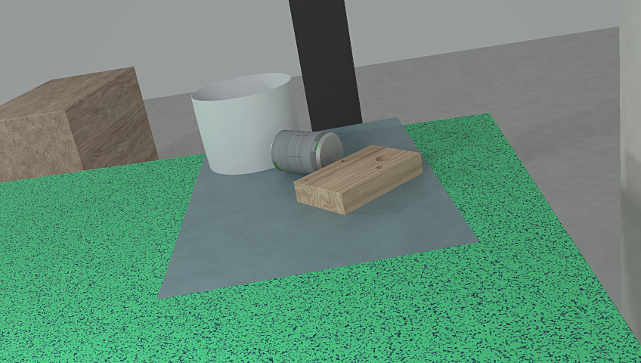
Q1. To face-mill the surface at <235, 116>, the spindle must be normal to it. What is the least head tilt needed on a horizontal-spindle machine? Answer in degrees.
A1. 1°

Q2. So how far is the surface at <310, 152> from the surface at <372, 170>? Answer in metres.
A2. 0.128 m

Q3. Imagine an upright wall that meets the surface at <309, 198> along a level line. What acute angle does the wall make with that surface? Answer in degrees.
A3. 0°

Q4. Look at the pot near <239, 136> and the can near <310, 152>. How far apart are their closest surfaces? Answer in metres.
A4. 0.022 m

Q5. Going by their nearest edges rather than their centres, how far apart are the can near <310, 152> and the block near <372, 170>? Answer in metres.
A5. 0.022 m

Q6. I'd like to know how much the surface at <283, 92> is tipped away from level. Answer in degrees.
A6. 90°

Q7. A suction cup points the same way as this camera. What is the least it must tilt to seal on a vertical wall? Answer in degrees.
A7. 21°

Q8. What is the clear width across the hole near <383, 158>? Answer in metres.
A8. 0.027 m

